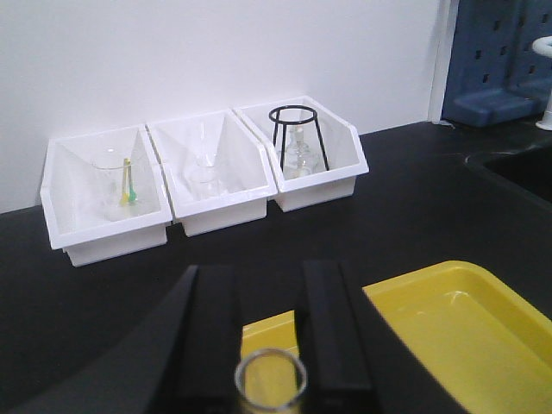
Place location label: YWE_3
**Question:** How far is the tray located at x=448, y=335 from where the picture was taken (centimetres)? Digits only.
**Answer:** 46.1

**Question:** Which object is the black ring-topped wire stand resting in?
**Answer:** The rightmost white bin

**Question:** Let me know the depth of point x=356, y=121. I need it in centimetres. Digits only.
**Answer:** 91.0

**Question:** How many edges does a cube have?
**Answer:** A cube has twelve edges.

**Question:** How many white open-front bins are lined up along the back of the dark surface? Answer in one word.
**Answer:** Three

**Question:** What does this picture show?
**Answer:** A gripper reaches over a dark tabletop with yellow trays in front and a row of white bins holding clear vessels behind.

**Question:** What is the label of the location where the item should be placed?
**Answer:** The item should go to the location labelled YWE_3.

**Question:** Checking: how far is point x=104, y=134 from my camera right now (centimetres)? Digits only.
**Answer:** 72.0

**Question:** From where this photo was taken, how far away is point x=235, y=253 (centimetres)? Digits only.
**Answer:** 60.0

